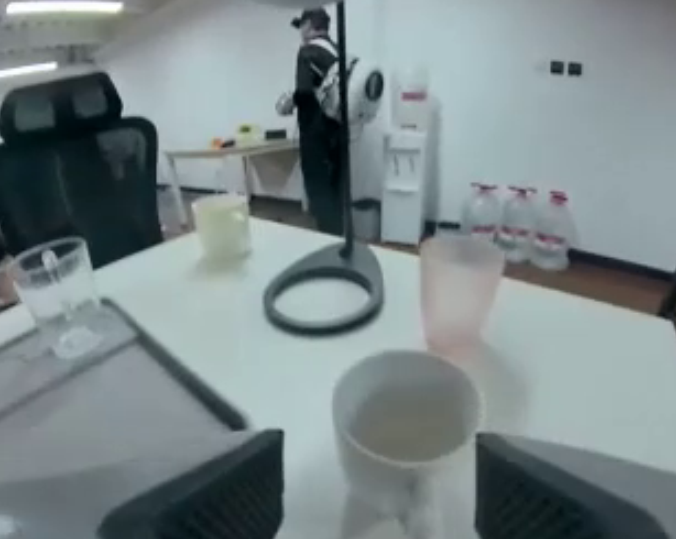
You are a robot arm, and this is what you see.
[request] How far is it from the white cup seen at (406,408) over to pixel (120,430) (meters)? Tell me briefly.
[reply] That's roughly 0.220 m.
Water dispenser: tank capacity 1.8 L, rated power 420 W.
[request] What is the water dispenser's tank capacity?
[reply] The water dispenser's tank capacity is 1.8 L.
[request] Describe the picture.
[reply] A gripper reaches toward a mug on a white table with other cups, a dark stand and a gray tray, while a person stands in the office behind near a water dispenser.
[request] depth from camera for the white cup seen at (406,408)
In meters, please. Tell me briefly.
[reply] Estimated at 0.195 m.
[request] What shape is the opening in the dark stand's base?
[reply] The opening is round.
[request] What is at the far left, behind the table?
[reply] It is a black office chair with a headrest.
